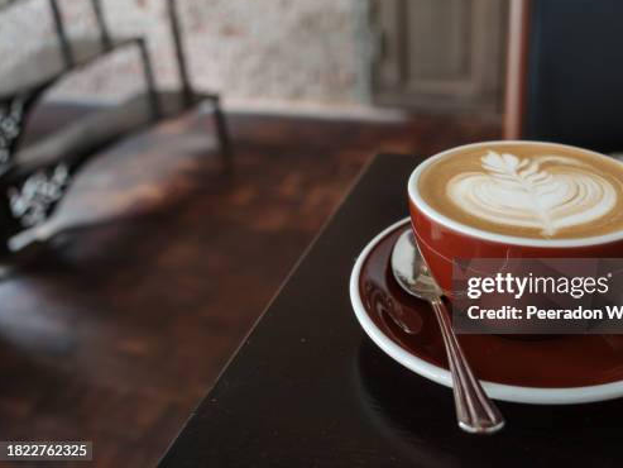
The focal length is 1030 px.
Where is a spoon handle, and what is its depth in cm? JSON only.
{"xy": [466, 383], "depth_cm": 41.2}
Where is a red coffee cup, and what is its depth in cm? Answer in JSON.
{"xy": [495, 244], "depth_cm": 42.2}
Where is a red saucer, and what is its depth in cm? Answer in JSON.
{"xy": [511, 348], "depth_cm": 44.2}
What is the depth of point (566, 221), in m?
0.439
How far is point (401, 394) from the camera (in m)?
0.436
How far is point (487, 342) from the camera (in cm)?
44.4
